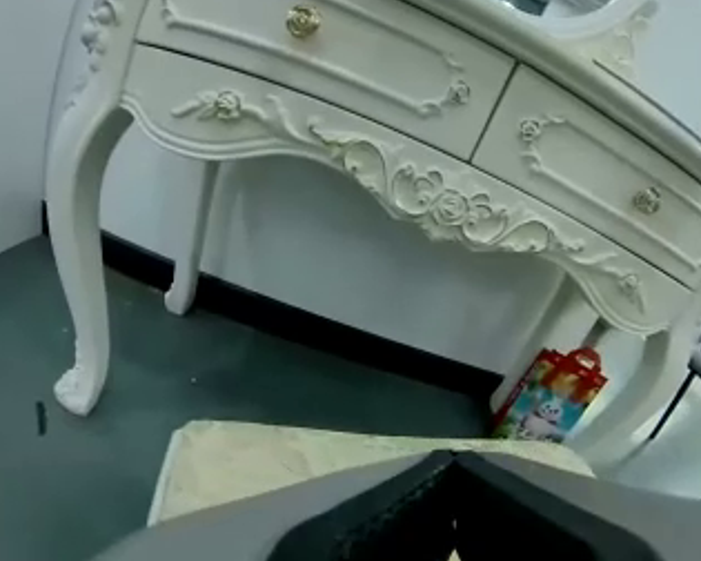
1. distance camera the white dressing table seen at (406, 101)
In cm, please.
About 30.8 cm from the camera.
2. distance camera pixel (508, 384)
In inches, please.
It's 33.2 in away.
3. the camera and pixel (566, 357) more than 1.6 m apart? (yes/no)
no
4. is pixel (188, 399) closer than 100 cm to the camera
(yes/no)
yes
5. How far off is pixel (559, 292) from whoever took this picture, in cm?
Looks like 74.7 cm.
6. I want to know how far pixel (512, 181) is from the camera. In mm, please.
It's roughly 324 mm from the lens.
